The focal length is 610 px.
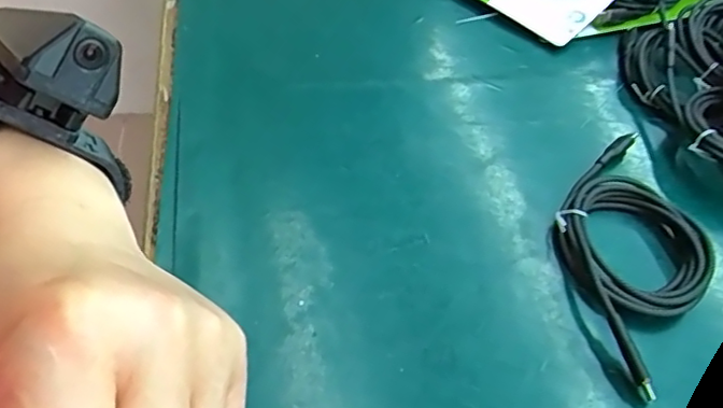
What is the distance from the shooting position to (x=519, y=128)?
40.0cm

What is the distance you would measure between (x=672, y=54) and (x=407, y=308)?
0.268 meters

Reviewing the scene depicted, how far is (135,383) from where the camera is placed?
137 millimetres

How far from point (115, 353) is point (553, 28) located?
41.5 cm

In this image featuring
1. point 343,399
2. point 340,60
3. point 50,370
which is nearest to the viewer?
point 50,370

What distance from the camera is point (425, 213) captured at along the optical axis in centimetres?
34.5

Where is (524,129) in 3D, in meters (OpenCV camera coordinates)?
(0.105, -0.048, 0.401)

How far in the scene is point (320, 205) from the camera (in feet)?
1.131

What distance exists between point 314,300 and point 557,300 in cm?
12.4

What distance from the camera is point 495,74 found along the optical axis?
427mm

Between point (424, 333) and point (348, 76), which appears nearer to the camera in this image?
point (424, 333)

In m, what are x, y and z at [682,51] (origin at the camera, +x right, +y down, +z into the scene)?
(0.217, -0.103, 0.425)

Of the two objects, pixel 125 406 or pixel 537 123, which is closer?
pixel 125 406

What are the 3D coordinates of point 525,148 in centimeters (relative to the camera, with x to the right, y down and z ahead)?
(10.3, -3.5, 39.1)

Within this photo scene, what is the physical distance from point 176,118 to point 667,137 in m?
0.317

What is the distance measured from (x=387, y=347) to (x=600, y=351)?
0.347 ft

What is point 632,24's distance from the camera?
1.574ft

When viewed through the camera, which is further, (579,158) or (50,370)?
(579,158)

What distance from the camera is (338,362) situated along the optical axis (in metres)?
0.287

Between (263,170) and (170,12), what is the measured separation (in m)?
0.177

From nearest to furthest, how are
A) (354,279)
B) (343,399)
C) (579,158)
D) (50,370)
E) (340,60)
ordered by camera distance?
(50,370) → (343,399) → (354,279) → (579,158) → (340,60)

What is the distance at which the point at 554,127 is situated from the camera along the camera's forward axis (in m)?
0.404

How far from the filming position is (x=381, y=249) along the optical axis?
327mm
